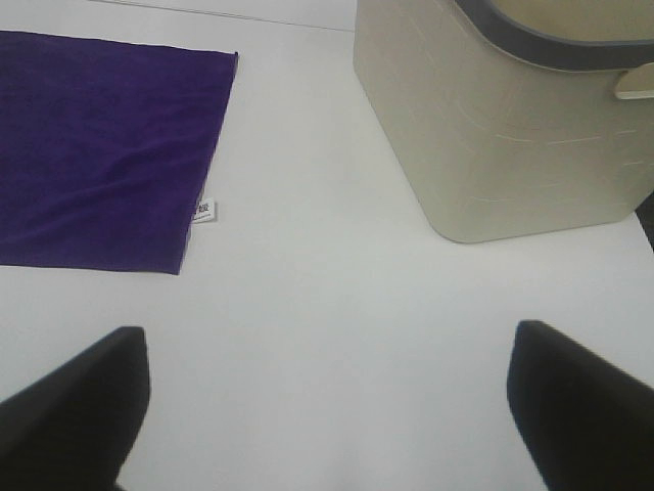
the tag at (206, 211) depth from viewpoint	46.0 centimeters.
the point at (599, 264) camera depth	45.1 centimeters.
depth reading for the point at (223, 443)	33.8 centimeters.
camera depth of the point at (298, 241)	44.6 centimeters.
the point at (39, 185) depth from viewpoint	45.7 centimeters.
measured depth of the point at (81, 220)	43.8 centimeters.
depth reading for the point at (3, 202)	44.3 centimeters.
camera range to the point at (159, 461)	32.9 centimeters.
